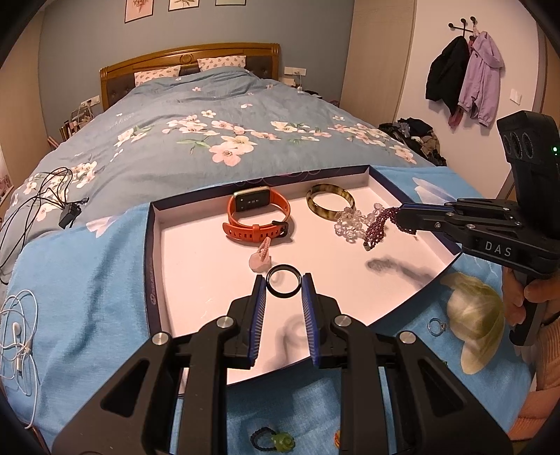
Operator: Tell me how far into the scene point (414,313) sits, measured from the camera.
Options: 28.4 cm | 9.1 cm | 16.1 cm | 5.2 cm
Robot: 16.1 cm
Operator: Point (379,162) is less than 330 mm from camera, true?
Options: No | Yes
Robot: No
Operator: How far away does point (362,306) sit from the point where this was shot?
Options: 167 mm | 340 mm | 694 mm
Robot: 167 mm
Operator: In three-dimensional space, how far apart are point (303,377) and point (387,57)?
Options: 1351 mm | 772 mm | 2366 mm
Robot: 2366 mm
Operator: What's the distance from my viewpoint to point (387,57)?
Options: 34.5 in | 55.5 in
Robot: 55.5 in
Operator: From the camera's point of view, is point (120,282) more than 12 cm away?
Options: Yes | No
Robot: Yes
